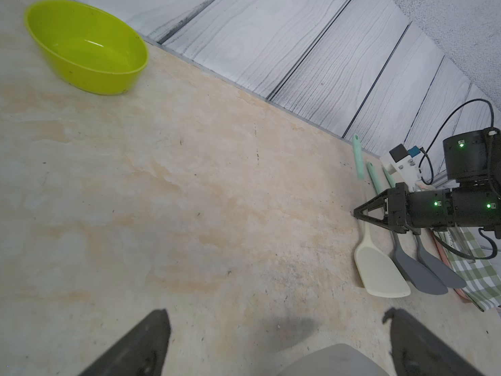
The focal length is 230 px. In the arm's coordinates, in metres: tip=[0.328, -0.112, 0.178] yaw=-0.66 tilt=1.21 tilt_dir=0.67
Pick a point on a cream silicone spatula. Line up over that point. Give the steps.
Cream silicone spatula: at (382, 280)
Where the gripper would land: (175, 350)
Gap right in the picture ≈ 0.300 m
Gap up in the picture ≈ 0.099 m
Picture right, in the arm's axes = (cos(yaw), sin(yaw)) = (cos(-0.66), sin(-0.66)) = (0.790, -0.613)
Picture up, in the arm's axes = (-sin(yaw), cos(yaw)) = (0.613, 0.790)
Move = gap right × picture right + gap up × picture up = 0.300 × (0.790, -0.613) + 0.099 × (0.613, 0.790) = (0.298, -0.106) m
New position = tip + move = (0.328, -0.112) + (0.298, -0.106) = (0.626, -0.218) m
Length of the move = √(0.298² + (-0.106)²) = 0.316 m
Lined up before the move (within 0.02 m)? 0.316 ≥ 0.02, so no
